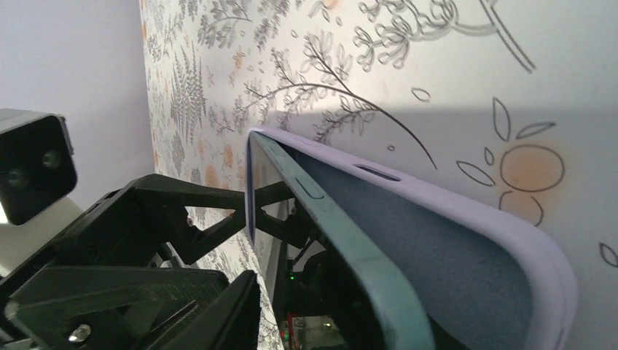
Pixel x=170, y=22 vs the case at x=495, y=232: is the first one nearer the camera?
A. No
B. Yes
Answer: A. No
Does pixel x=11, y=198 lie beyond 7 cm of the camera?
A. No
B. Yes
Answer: B. Yes
